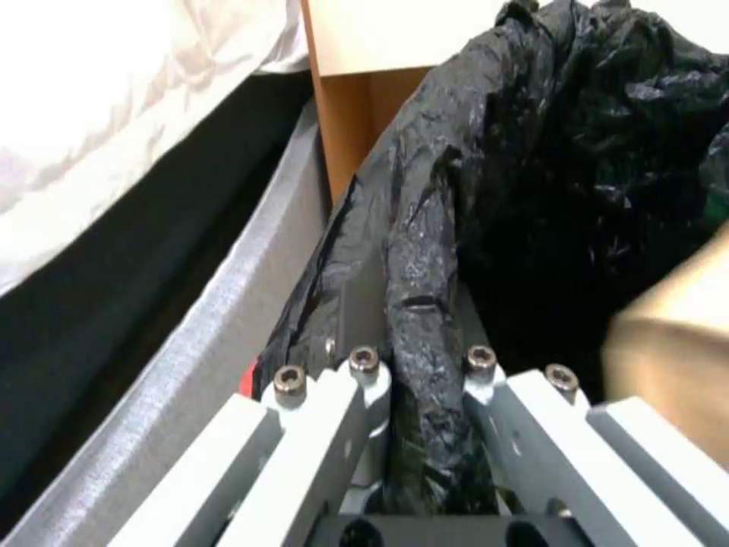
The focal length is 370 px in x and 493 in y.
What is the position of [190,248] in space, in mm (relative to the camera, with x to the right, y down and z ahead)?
(-233, -23, 494)

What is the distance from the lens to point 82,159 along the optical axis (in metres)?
0.300

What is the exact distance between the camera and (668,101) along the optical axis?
15.3 centimetres

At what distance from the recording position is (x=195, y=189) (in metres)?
0.493

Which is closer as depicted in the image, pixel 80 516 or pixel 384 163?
pixel 384 163

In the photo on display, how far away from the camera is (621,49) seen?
0.478 ft

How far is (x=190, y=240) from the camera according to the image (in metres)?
0.493

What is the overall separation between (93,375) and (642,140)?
47.3 centimetres

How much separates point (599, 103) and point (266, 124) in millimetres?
583

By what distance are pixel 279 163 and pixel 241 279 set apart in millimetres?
233

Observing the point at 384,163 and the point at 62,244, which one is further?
the point at 62,244

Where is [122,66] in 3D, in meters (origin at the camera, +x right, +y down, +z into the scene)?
(-0.216, -0.137, 0.327)

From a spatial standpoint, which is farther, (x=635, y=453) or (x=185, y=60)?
(x=185, y=60)

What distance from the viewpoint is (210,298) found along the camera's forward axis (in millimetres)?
456

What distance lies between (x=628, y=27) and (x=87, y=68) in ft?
1.206

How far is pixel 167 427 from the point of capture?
377mm

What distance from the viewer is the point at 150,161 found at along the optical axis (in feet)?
1.205

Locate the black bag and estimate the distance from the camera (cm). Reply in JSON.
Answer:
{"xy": [424, 251], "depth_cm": 10.3}
